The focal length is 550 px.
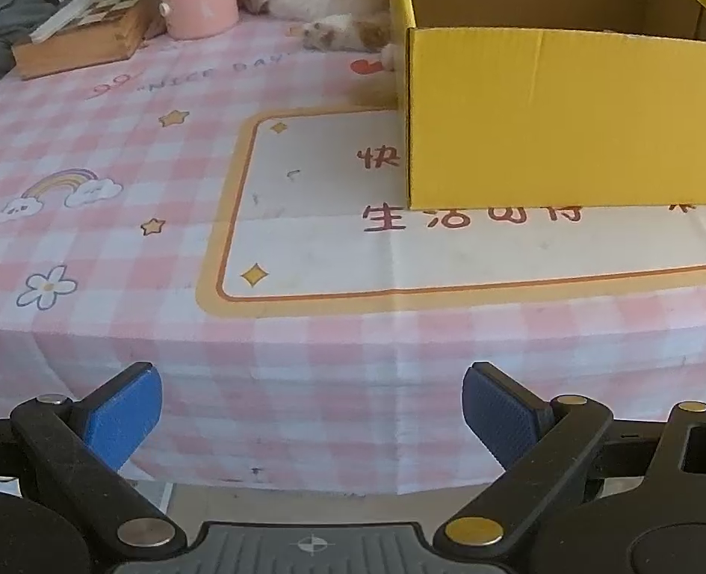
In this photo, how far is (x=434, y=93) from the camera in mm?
255

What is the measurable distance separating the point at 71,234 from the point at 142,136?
0.12 m

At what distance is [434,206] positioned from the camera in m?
0.32

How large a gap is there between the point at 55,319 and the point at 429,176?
0.22m

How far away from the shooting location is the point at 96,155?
1.275 ft

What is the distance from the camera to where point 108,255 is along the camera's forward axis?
30.8 centimetres

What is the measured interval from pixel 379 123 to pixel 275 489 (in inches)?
10.78

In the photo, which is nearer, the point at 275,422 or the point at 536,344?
the point at 536,344

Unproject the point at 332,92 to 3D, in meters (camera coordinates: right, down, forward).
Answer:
(-0.015, -0.155, 0.429)

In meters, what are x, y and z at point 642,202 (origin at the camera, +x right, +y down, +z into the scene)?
(0.179, -0.048, 0.309)

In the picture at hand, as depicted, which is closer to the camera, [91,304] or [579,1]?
[91,304]

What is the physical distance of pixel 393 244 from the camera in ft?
0.99

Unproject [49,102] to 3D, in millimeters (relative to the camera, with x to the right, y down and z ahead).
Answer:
(-298, -178, 470)

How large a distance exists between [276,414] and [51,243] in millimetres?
179

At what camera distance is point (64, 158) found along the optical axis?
1.278 feet

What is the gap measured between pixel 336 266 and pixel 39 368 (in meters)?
0.18

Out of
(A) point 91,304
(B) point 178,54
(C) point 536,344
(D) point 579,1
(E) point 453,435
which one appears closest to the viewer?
(C) point 536,344

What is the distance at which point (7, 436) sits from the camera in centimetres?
7.6

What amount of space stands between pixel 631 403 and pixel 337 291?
0.18 metres

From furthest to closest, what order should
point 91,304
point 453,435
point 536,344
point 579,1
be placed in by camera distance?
point 579,1
point 453,435
point 91,304
point 536,344

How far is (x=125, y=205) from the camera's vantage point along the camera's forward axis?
0.34 metres

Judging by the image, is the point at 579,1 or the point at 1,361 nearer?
the point at 1,361

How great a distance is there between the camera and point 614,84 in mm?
241
